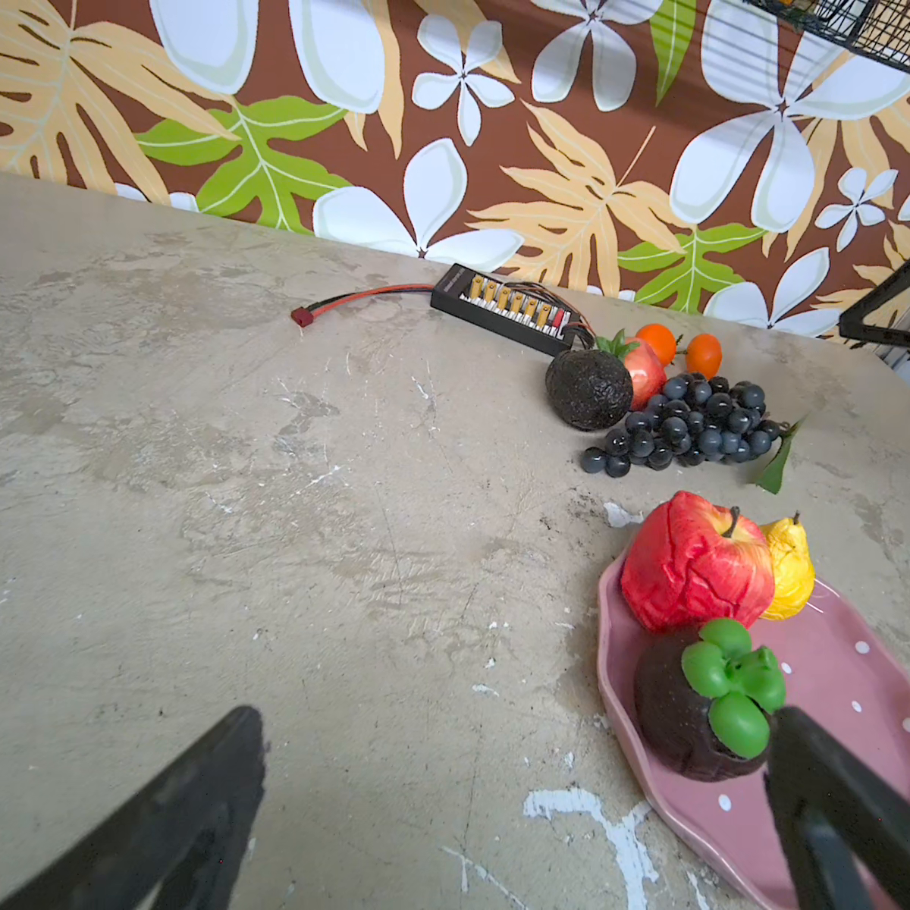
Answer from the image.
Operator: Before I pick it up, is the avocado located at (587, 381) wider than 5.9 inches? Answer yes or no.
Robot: No.
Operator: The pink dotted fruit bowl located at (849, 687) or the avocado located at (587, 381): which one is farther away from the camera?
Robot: The avocado, it's more distant.
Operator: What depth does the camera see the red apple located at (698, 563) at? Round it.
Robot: Close to 24 centimeters.
